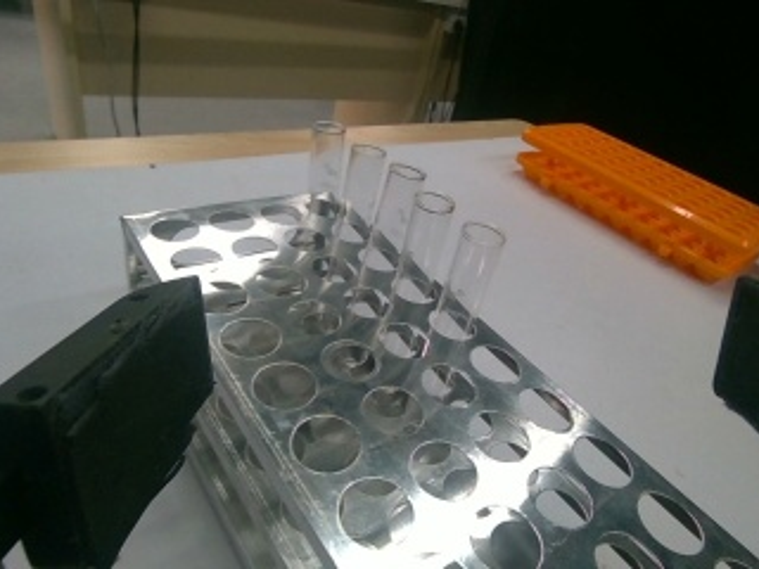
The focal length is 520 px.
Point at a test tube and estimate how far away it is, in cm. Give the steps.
Location: (328, 131)
Edge pixels: (323, 194), (329, 123)
Size in pixels = sqrt((329 - 323)^2 + (194 - 123)^2) = 71 px
Physical size ≈ 3.1 cm
Depth = focal length * physical size / size in pixels = 520 * 3.1 / 71 = 22.7 cm
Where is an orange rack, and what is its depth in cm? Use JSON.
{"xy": [691, 221], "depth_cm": 43.2}
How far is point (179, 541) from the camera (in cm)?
17.9
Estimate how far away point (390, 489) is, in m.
0.137
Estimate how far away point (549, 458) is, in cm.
15.7
